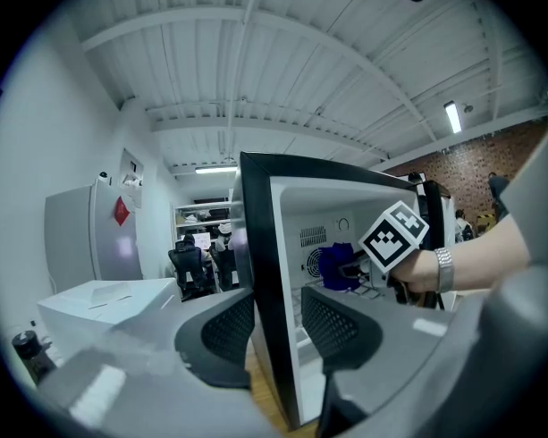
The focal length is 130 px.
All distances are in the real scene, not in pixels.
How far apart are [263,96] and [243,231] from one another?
2.187m

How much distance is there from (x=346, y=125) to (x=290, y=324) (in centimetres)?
306.1

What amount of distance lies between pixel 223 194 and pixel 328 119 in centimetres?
338.9

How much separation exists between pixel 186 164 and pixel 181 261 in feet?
7.958

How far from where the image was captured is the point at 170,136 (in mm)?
1850

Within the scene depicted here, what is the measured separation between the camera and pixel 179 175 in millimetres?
3296

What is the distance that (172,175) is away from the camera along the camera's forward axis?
295.3 cm

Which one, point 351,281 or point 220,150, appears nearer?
point 351,281

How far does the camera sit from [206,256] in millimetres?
2575

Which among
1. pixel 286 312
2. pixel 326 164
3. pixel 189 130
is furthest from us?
pixel 189 130

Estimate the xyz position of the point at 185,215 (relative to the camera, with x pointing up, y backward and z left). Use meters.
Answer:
(0.082, -3.105, 2.263)

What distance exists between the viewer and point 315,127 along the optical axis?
7.222 feet

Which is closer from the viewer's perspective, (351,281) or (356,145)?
(351,281)

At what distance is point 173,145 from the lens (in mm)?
2122

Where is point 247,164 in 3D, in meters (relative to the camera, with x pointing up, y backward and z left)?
(0.041, -0.098, 0.020)

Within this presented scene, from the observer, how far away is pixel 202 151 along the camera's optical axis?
2578mm

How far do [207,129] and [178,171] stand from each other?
1870 millimetres

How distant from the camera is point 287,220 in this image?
0.334m

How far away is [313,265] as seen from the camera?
335 mm

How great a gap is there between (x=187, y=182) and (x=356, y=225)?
13.859ft

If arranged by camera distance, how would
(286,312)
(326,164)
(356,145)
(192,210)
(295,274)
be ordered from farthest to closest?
(192,210) → (356,145) → (295,274) → (326,164) → (286,312)

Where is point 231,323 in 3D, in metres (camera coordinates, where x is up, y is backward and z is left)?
(-0.063, -0.068, 0.026)

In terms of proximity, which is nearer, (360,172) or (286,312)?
(286,312)
